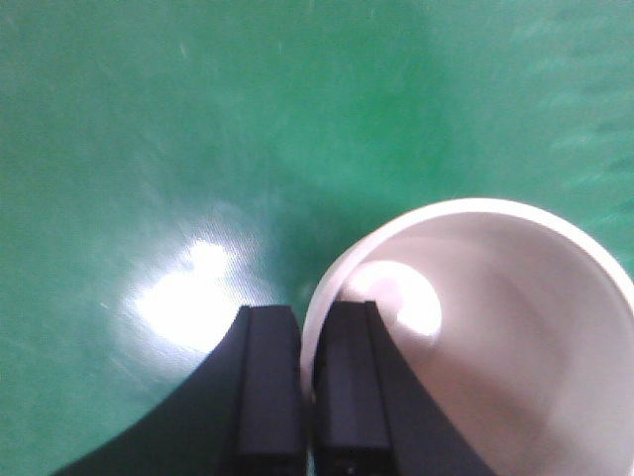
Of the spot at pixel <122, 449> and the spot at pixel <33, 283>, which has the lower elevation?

the spot at pixel <33, 283>

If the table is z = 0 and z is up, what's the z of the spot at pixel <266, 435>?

15.2 cm

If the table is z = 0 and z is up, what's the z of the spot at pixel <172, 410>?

15.1 cm

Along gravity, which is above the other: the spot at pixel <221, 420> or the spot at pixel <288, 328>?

the spot at pixel <221, 420>

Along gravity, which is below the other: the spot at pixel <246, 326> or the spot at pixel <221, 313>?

the spot at pixel <221, 313>

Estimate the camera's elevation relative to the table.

23.0 cm

